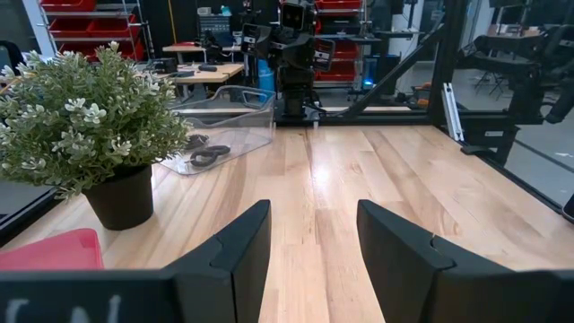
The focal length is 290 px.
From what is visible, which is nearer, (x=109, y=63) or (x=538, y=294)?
(x=538, y=294)

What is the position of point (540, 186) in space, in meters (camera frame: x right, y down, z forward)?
(0.477, 0.042, 0.546)

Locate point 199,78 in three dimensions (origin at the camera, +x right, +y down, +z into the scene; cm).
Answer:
(-61.5, -58.5, 198.5)

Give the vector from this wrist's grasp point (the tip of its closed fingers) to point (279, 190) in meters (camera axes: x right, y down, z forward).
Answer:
(-0.026, 0.024, 0.364)

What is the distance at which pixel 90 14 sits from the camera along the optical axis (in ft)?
14.172

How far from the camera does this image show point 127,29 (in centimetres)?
439.1

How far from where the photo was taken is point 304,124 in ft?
2.508

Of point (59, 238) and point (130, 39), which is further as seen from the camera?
point (130, 39)

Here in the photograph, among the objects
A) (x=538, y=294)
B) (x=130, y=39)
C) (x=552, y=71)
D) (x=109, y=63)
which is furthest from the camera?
(x=130, y=39)

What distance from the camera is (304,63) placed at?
56.0 centimetres

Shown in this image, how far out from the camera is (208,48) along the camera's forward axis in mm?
4044

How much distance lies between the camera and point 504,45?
0.839 meters

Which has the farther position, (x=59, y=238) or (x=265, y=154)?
(x=265, y=154)

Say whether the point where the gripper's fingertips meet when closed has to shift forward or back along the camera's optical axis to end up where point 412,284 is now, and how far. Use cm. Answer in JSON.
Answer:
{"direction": "back", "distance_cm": 4.2}

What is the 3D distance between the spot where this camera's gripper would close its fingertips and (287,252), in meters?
0.256

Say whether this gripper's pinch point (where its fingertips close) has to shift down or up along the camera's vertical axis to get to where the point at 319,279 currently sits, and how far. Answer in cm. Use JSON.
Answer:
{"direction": "down", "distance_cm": 10.7}

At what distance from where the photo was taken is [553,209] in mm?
416

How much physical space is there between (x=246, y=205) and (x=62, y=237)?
8.80 inches

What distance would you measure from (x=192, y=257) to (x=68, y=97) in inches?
11.98

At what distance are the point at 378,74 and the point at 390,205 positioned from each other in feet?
14.139

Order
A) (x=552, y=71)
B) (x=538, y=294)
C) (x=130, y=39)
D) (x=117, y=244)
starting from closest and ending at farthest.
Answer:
(x=538, y=294), (x=117, y=244), (x=552, y=71), (x=130, y=39)

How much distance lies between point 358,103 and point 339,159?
24.6cm

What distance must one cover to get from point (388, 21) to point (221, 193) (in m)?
4.750

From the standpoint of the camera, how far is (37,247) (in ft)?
0.858

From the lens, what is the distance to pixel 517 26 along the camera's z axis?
2.534 ft

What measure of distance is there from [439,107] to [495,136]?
0.610 feet

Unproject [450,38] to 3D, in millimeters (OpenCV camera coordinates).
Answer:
(379, -296, 676)
